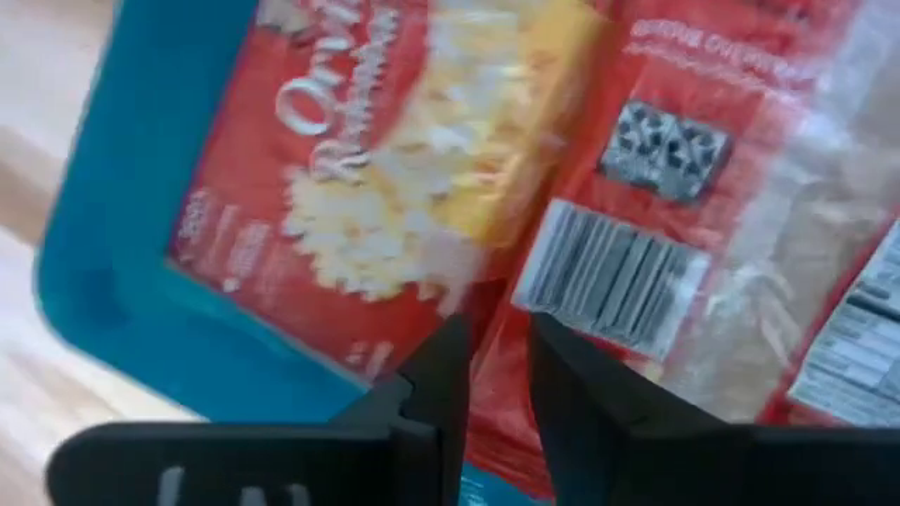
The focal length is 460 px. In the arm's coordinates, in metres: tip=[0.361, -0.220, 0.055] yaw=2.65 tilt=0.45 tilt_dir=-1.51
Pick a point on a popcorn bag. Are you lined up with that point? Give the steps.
Popcorn bag: pixel (401, 100)
Where the gripper would land: (496, 329)
Error right in the picture: about -0.024 m
Error up in the picture: about 0.058 m
Picture right, in the arm's axes = (cos(yaw), sin(yaw)) = (cos(2.65), sin(2.65)) = (-0.882, 0.472)
Picture up, in the arm's axes = (-sin(yaw), cos(yaw)) = (-0.472, -0.882)
Move = error right * picture right + error up * picture up = -0.024 * (-0.882, 0.472) + 0.058 * (-0.472, -0.882) = (-0.006, -0.062) m
New position = tip + move = (0.361, -0.220) + (-0.006, -0.062) = (0.355, -0.282) m
Length of the move = sqrt((-0.006)^2 + (-0.062)^2) = 0.062 m
Lined up (within 0.02 m)? 0.062 >= 0.02, so no
